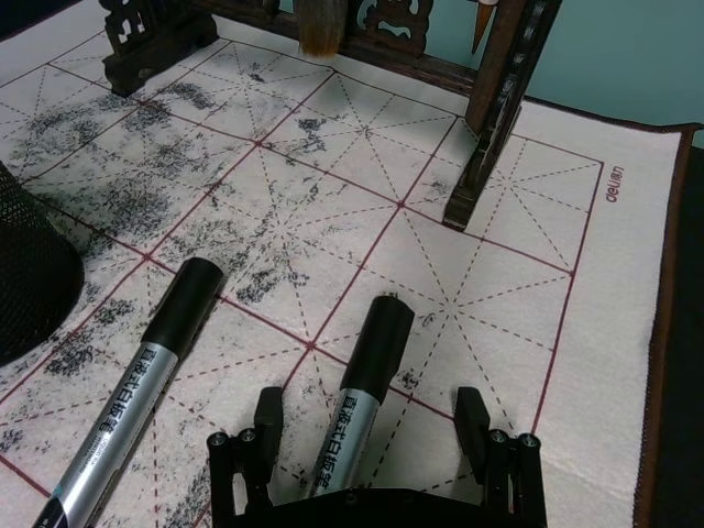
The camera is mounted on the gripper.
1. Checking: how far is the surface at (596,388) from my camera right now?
~185 mm
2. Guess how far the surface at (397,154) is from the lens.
~269 mm
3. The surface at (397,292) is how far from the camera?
~212 mm
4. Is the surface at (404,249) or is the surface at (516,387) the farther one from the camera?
The surface at (404,249)
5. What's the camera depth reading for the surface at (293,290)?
~211 mm
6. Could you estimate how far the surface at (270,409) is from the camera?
~147 mm
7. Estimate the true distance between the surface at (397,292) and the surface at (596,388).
~96 mm
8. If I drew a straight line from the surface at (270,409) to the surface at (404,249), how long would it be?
~113 mm
